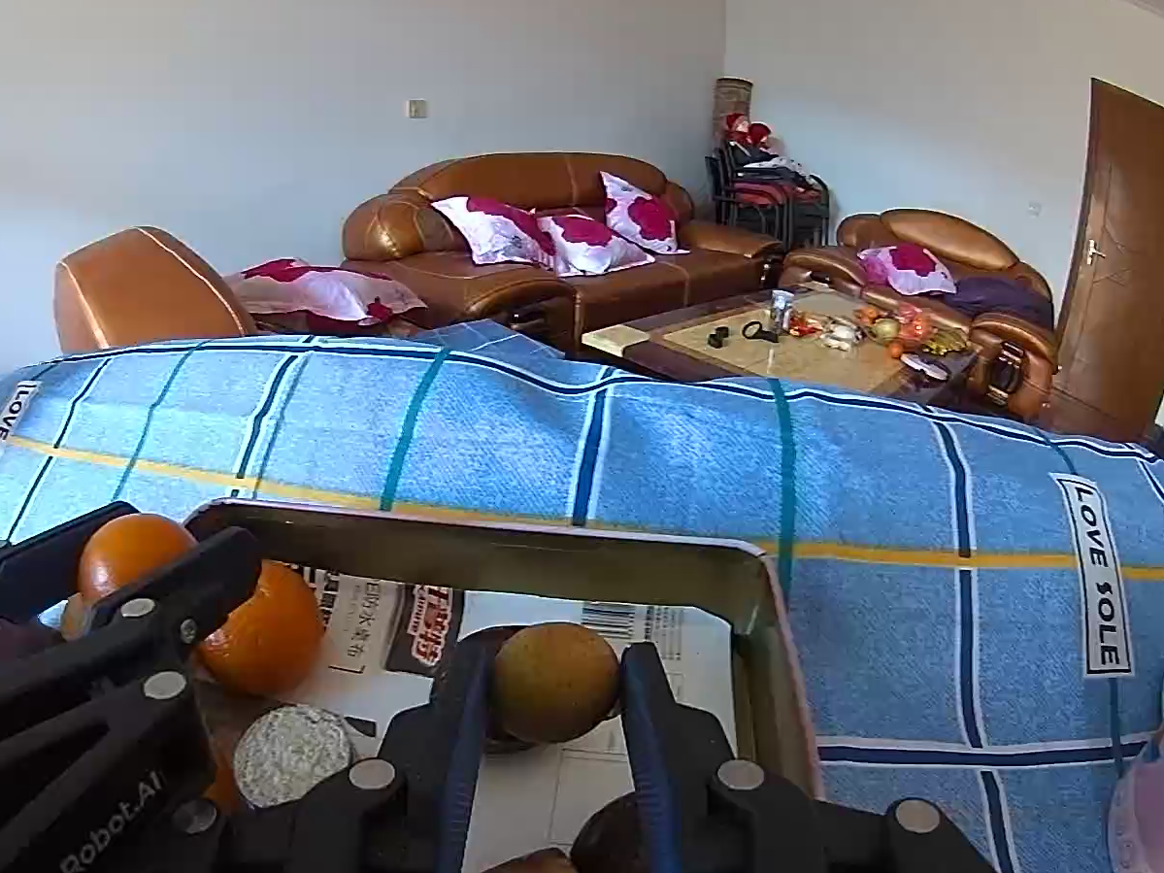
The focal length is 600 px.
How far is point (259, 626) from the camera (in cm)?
16.5
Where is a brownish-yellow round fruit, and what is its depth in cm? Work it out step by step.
Location: (554, 671)
Edges: (554, 622), (554, 742)
Span in the image = 742 − 622 = 120 px
Actual span ≈ 2.4 cm
Depth = focal length × actual span / span in the image = 600 × 2.4 / 120 = 12.0 cm
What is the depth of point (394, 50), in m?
1.942
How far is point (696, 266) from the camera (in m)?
2.528
